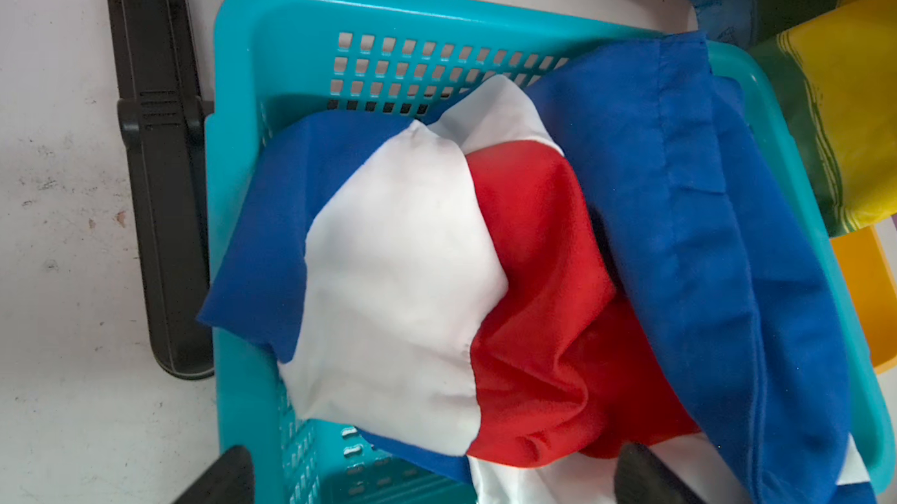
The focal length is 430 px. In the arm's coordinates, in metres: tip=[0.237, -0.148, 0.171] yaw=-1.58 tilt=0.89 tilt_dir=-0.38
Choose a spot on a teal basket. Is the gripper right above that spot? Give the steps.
Teal basket: at (281, 19)
Where the gripper would land: (355, 440)
Gap right in the picture ≈ -0.042 m
Gap up in the picture ≈ 0.154 m
Picture right, in the arm's axes = (cos(yaw), sin(yaw)) = (cos(-1.58), sin(-1.58)) = (-0.009, -1.000)
Picture up, in the arm's axes = (-sin(yaw), cos(yaw)) = (1.000, -0.009)
Move = gap right × picture right + gap up × picture up = -0.042 × (-0.009, -1.000) + 0.154 × (1.000, -0.009) = (0.154, 0.041) m
Target = tip + move = (0.237, -0.148) + (0.154, 0.041) = (0.391, -0.107) m
Distance to move = √(0.154² + 0.041²) = 0.159 m
Lined up (within 0.02 m)? 0.159 ≥ 0.02, so no
